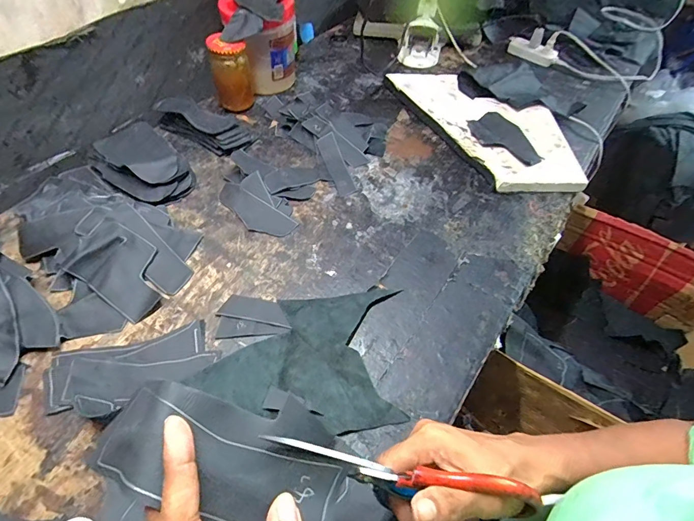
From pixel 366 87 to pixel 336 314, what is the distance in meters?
0.506

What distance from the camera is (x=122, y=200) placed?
501 mm

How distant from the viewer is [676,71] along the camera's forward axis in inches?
45.78

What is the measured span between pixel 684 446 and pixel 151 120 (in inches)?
31.78

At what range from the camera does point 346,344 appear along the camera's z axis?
0.422 m

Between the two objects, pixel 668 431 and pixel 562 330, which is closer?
pixel 668 431

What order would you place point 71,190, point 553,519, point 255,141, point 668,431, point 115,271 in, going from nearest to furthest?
point 553,519
point 668,431
point 115,271
point 71,190
point 255,141

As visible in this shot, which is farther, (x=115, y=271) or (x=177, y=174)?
(x=177, y=174)

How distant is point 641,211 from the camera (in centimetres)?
107.8

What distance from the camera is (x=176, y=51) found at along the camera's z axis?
0.671 meters

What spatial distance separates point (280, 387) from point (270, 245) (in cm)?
19.3

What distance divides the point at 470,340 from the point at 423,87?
50.1 cm

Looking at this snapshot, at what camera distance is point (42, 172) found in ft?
1.957

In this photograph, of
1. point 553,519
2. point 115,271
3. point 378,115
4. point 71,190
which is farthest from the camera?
point 378,115

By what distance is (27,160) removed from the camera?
0.575 metres

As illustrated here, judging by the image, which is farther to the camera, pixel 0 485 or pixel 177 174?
pixel 177 174

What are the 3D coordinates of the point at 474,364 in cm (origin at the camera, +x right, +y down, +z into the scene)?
(13.7, 11.1, 42.1)

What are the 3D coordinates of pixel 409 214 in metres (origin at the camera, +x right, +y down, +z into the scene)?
(0.089, -0.065, 0.558)

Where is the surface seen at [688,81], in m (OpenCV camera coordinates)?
(1.027, -0.537, 1.178)

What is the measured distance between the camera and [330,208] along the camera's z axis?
0.560m

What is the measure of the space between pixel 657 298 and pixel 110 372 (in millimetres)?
879

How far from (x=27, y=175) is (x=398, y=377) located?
609 millimetres

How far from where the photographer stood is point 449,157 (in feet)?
2.094
